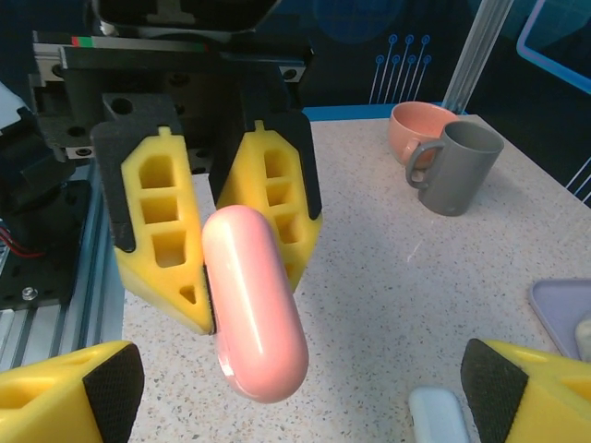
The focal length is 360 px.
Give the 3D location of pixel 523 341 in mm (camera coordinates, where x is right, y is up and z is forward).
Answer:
(248, -128, 393)

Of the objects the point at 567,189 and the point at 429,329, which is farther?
the point at 567,189

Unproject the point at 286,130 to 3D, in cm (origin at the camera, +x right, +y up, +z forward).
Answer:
(-0.4, 3.3, 12.7)

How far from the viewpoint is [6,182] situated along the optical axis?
324 millimetres

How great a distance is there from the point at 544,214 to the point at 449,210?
170mm

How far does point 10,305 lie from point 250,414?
0.264 metres

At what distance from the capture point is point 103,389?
0.076 meters

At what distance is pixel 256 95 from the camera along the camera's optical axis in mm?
125

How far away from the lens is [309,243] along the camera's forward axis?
5.11 inches

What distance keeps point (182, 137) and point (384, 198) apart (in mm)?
470

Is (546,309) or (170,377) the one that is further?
(546,309)

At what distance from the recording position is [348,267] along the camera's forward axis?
17.55 inches

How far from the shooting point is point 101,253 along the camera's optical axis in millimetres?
430

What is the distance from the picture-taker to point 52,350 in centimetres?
33.8

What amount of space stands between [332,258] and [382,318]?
96 millimetres

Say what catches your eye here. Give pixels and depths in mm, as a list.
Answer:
- pink case (254, 305): 99 mm

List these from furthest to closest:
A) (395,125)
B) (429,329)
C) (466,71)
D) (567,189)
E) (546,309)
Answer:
1. (466,71)
2. (567,189)
3. (395,125)
4. (546,309)
5. (429,329)

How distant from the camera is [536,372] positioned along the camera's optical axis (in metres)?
0.069
